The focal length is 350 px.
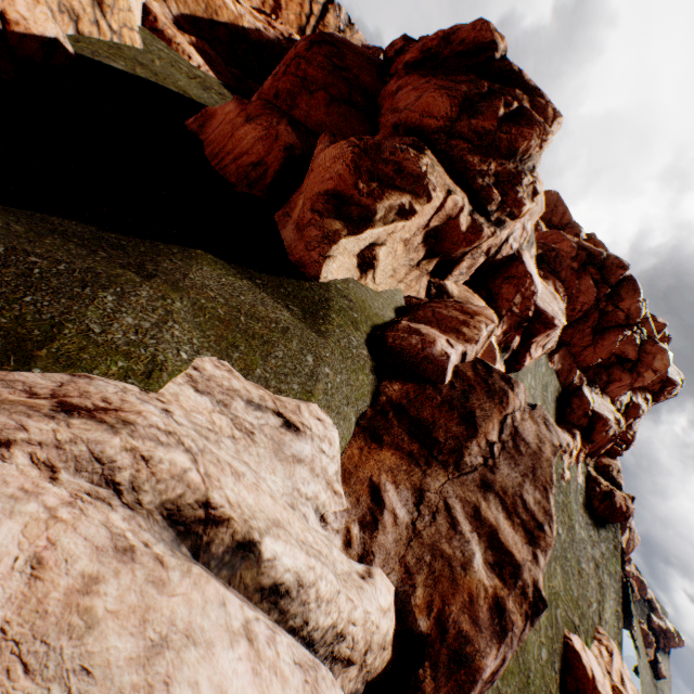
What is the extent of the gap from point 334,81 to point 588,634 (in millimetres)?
49836

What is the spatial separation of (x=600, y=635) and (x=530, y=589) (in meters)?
47.6

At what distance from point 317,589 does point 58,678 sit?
1659 millimetres

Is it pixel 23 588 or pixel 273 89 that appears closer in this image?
pixel 23 588

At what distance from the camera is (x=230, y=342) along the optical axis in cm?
398

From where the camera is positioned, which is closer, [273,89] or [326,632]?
[326,632]

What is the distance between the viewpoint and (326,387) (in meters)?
4.45

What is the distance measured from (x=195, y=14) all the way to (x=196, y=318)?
3373 cm

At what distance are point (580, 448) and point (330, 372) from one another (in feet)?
165

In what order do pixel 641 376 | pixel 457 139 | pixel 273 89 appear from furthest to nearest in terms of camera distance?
pixel 641 376
pixel 273 89
pixel 457 139

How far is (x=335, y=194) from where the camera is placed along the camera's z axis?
22.3 feet

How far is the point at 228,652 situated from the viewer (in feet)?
5.18

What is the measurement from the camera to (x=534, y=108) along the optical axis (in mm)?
9180

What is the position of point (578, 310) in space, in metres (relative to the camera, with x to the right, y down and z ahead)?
(25.69, -4.03, 38.50)

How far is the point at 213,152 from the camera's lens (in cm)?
1163

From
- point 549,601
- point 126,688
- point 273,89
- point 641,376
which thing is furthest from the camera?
point 641,376

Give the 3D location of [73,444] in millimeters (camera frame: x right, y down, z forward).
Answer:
(-1635, 580, 2072)

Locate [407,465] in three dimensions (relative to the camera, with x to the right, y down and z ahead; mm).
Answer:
(804, 1585, 4633)

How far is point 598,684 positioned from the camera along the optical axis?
29062 millimetres

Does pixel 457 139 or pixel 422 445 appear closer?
pixel 422 445

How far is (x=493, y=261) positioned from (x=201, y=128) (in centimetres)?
1501

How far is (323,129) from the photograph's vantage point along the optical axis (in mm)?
11242

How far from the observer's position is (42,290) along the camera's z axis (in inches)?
127
